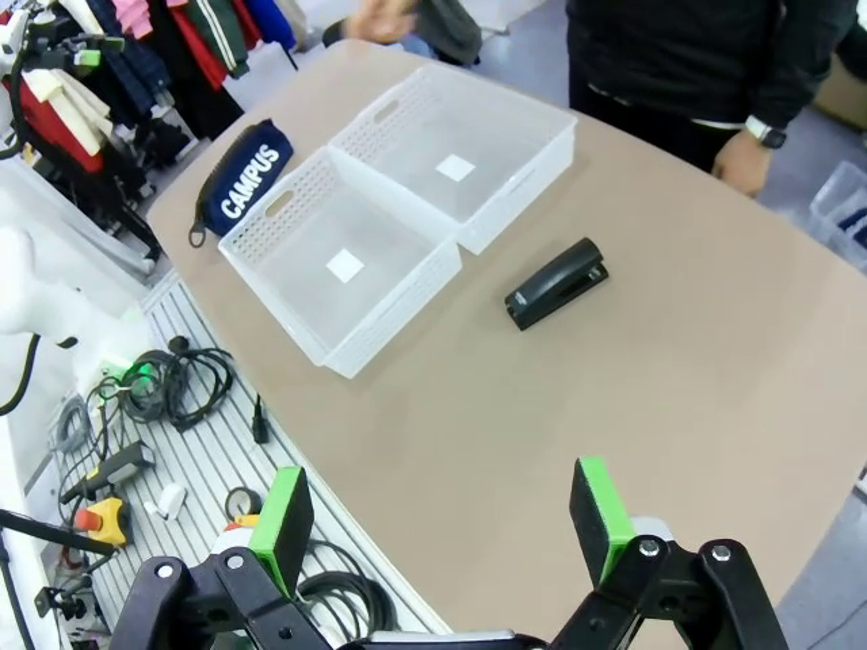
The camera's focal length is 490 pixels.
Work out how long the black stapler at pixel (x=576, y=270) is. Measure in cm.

around 11.6 cm

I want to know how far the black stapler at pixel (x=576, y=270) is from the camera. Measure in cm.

Close to 49.3 cm.

